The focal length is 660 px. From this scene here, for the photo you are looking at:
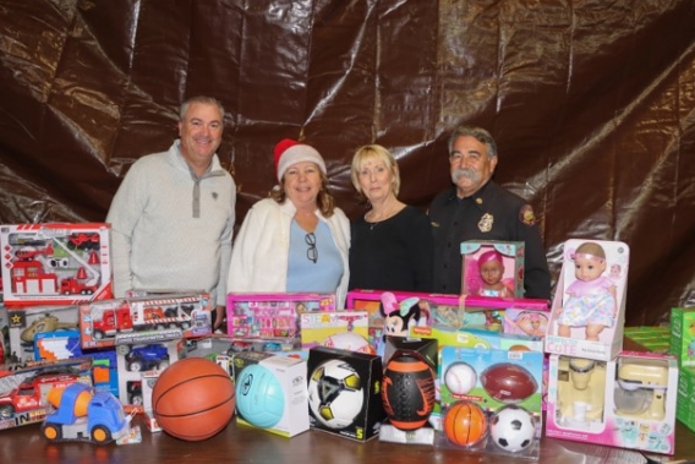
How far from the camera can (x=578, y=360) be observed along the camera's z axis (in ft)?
8.21

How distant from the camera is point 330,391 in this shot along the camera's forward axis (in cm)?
248

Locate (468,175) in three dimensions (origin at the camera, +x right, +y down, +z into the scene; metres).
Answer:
(0.64, -0.30, 3.50)

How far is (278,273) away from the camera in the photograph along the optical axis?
3462 mm

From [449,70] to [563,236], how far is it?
1293 mm

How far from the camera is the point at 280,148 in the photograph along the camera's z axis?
148 inches

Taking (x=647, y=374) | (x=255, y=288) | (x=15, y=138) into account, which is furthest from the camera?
(x=15, y=138)

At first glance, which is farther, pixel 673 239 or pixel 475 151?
pixel 673 239

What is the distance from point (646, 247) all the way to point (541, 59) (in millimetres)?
1389

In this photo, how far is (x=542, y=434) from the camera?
255 centimetres

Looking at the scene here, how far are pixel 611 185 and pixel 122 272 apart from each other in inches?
119

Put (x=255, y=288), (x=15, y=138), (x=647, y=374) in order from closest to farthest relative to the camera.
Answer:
(x=647, y=374) → (x=255, y=288) → (x=15, y=138)

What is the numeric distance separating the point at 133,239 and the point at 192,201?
1.26 feet

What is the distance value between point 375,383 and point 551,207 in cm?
227

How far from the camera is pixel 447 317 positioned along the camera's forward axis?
286 centimetres

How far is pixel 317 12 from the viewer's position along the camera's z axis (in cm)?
420

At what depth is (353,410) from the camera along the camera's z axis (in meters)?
2.46

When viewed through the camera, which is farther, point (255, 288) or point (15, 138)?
point (15, 138)

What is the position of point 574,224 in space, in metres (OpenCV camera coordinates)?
(1.46, -0.05, 4.25)

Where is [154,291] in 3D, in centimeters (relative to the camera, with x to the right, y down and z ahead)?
(-102, 32, 351)

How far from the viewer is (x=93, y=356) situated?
9.31ft

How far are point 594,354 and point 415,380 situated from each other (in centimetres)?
67

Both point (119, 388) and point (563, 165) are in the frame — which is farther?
point (563, 165)
